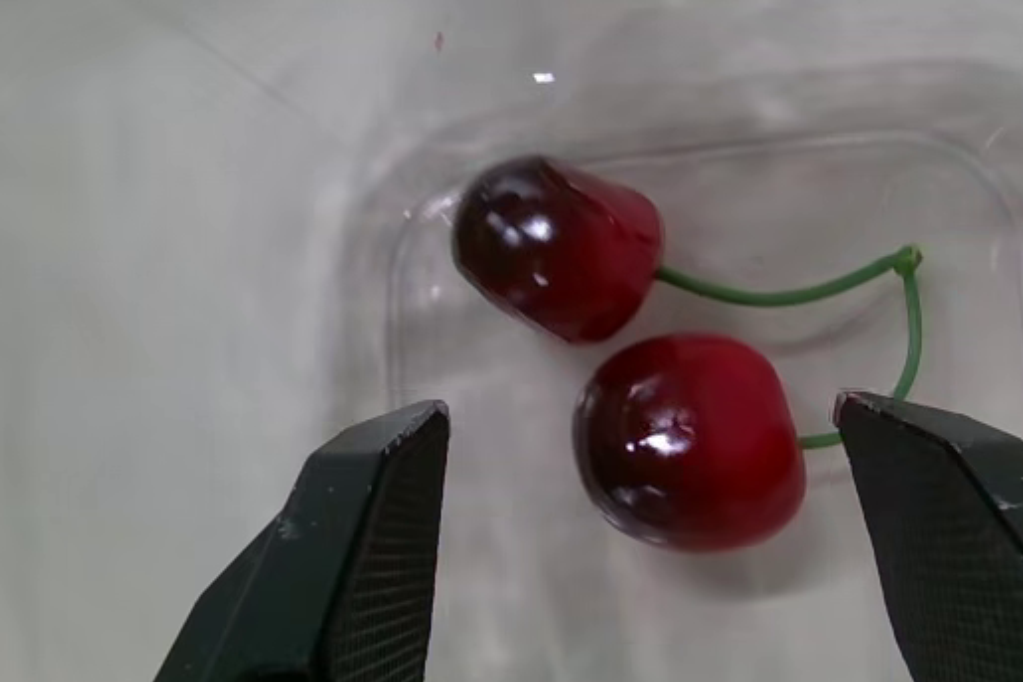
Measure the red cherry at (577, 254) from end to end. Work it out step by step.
Physical span ≈ 3.1 cm
Opposite edges: (463, 197), (647, 289)
Apparent span = √((647 - 463)² + (289 - 197)²) = 206 px
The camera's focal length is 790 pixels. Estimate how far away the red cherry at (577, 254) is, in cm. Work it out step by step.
Depth = focal length · physical span / apparent span = 790 · 3.1 / 206 = 11.9 cm
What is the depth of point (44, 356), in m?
0.142
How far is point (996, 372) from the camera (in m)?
0.115
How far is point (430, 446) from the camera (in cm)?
9.6
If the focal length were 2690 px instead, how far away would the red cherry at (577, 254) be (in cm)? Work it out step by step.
Depth = focal length · physical span / apparent span = 2690 · 3.1 / 206 = 40.5 cm
